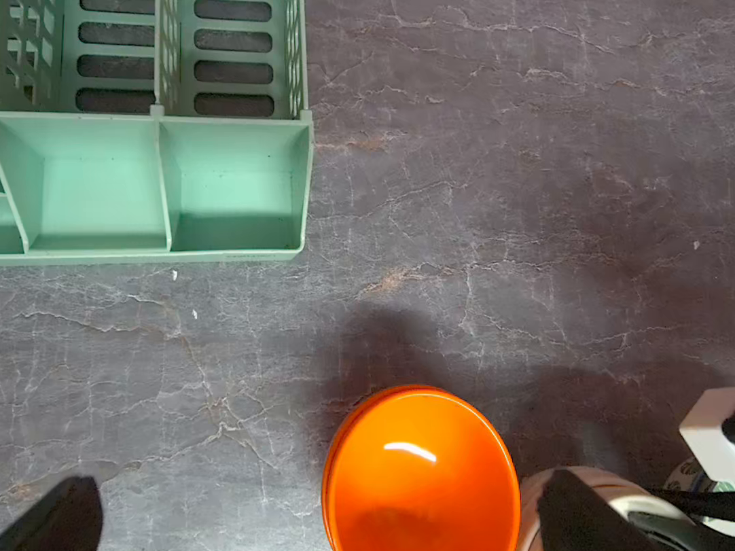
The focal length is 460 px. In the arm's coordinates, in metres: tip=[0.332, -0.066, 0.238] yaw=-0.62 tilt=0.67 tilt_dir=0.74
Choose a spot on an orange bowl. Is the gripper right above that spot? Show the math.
Orange bowl: at (419, 481)
Where the gripper would land: (262, 377)
Error right in the image ≈ 0.101 m
Error up in the image ≈ -0.061 m
Image right, in the arm's axes = (cos(yaw), sin(yaw)) = (cos(-0.62), sin(-0.62)) = (0.814, -0.581)
Image up, in the arm's axes = (-sin(yaw), cos(yaw)) = (0.581, 0.814)
Move = error right × image right + error up × image up = 0.101 × (0.814, -0.581) + (-0.061) × (0.581, 0.814) = (0.047, -0.108) m
Goal = tip + move = (0.332, -0.066) + (0.047, -0.108) = (0.379, -0.174) m
Length of the move = √(0.047² + (-0.108)²) = 0.118 m
Lined up (within 0.02 m)? 0.118 ≥ 0.02, so no
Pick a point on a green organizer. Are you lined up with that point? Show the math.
Green organizer: at (39, 127)
Where the gripper would land: (262, 377)
Error right in the image ≈ -0.126 m
Error up in the image ≈ 0.130 m
Image right, in the arm's axes = (cos(yaw), sin(yaw)) = (cos(-0.62), sin(-0.62)) = (0.814, -0.581)
Image up, in the arm's axes = (-sin(yaw), cos(yaw)) = (0.581, 0.814)
Move = error right × image right + error up × image up = -0.126 × (0.814, -0.581) + 0.130 × (0.581, 0.814) = (-0.027, 0.179) m
Goal = tip + move = (0.332, -0.066) + (-0.027, 0.179) = (0.305, 0.113) m
Length of the move = √((-0.027)² + 0.179²) = 0.181 m
Lined up (within 0.02 m)? 0.181 ≥ 0.02, so no
